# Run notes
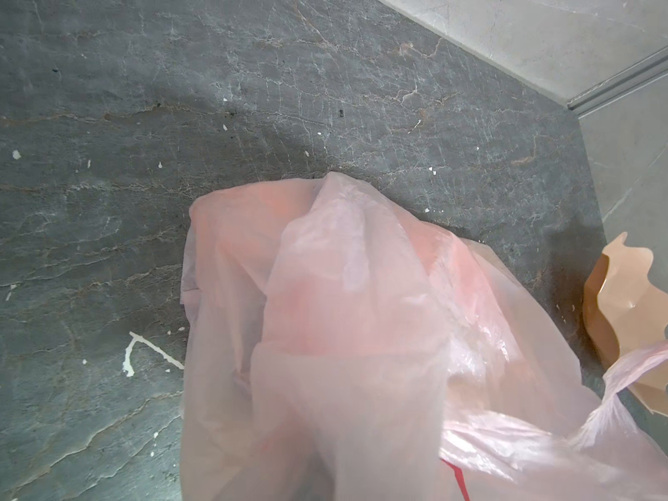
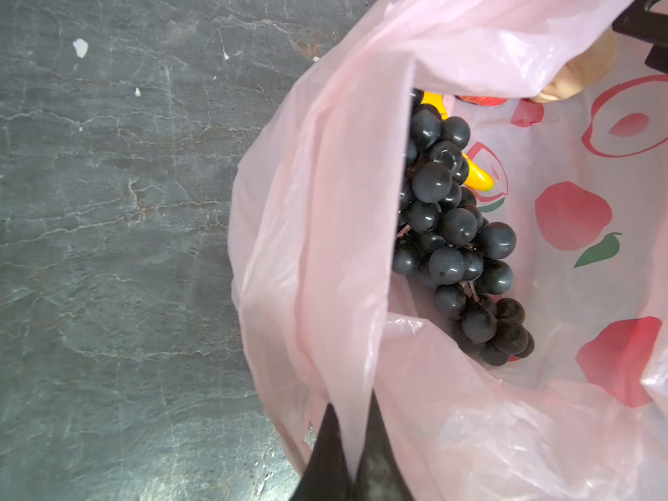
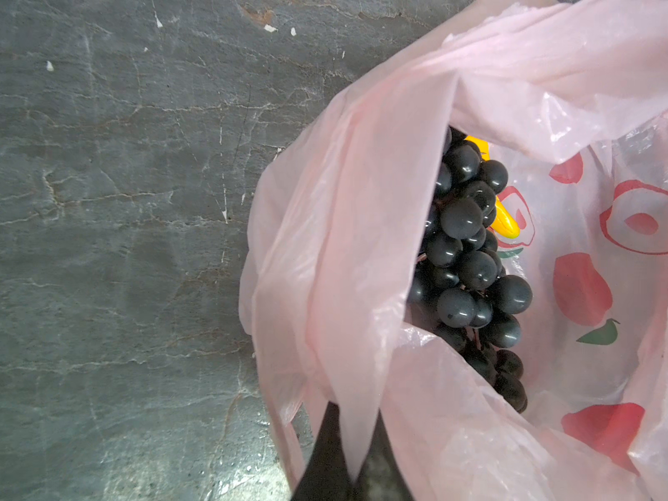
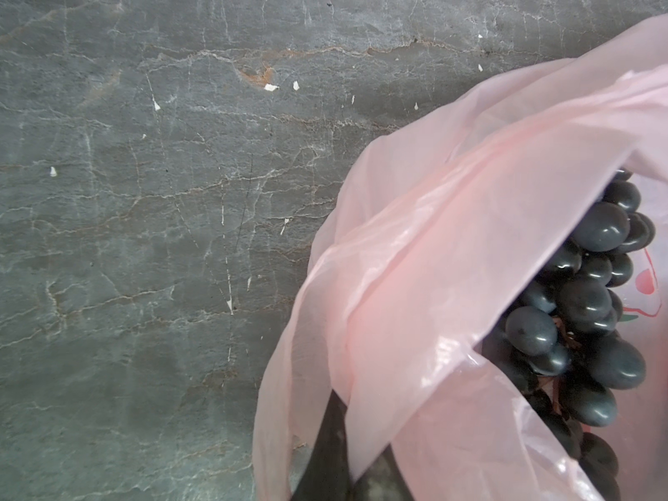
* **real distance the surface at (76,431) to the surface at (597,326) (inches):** 8.6
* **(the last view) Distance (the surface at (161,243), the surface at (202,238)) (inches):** 0.7
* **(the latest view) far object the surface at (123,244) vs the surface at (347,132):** surface at (347,132)
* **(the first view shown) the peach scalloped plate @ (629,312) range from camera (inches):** 18.4
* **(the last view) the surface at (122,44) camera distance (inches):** 6.1
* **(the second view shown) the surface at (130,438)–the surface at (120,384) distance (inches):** 0.9
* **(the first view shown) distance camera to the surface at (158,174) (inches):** 8.4
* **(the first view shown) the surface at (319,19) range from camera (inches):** 11.9
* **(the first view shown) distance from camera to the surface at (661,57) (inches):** 18.5
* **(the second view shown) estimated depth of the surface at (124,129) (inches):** 6.1
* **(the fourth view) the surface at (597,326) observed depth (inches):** 4.4
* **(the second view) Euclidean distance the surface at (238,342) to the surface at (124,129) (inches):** 4.8
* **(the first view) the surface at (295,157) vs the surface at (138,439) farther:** surface at (295,157)
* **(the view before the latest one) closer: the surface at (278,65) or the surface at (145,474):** surface at (145,474)
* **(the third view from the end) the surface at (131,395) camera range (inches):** 5.3
